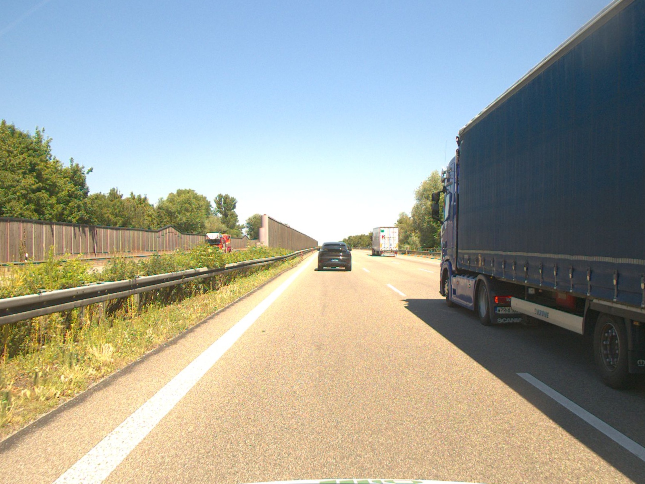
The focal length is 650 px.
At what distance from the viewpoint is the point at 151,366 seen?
8158 millimetres

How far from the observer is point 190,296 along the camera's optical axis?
1768 centimetres

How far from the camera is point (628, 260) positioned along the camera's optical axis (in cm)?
671

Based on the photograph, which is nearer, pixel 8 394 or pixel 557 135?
pixel 8 394

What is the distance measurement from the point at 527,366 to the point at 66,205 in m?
60.1

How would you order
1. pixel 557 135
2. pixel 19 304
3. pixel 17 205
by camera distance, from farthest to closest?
1. pixel 17 205
2. pixel 557 135
3. pixel 19 304

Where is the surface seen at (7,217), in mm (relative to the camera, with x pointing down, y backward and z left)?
(-1774, -49232, 23598)

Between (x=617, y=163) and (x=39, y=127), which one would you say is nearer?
(x=617, y=163)

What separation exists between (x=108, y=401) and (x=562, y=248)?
5887 millimetres

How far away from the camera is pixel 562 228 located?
8.59 m

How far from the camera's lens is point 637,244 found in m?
6.50

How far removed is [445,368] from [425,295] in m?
12.1

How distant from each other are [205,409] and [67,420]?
1.18 metres

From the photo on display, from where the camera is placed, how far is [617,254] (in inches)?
275

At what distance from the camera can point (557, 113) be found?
890 cm

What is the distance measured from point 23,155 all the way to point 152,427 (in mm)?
56535

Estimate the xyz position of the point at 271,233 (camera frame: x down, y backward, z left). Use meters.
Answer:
(-0.64, -51.80, 4.03)

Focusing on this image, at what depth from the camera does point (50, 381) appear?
6.72m

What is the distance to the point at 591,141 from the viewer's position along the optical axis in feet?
25.3

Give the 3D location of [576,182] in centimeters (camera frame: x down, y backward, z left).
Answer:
(-71, -810, -319)

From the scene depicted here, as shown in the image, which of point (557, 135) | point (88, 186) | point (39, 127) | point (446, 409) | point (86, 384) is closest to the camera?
point (446, 409)

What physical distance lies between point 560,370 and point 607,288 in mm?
1296

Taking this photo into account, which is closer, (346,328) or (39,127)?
(346,328)
